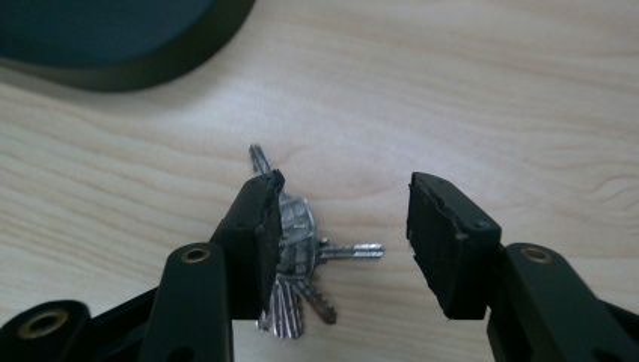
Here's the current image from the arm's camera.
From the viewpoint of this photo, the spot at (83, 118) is 16.0 cm away.
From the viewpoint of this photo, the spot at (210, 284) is 6.0 cm away.
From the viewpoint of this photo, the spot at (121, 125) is 16.0 cm away.
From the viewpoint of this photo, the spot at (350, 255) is 15.5 cm away.
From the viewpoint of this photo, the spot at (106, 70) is 13.6 cm away.
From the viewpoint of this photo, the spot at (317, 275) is 15.4 cm away.
